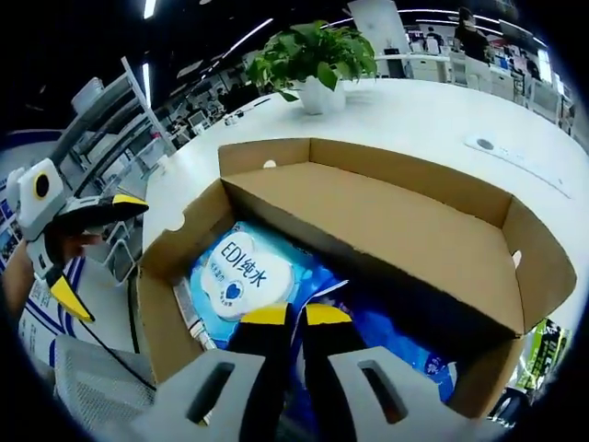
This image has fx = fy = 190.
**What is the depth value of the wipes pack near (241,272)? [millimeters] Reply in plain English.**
Close to 159 mm.

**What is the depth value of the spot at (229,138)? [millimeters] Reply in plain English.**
Close to 718 mm.

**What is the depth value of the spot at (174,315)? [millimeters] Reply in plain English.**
Close to 161 mm.

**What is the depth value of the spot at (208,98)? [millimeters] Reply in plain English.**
Close to 4810 mm.

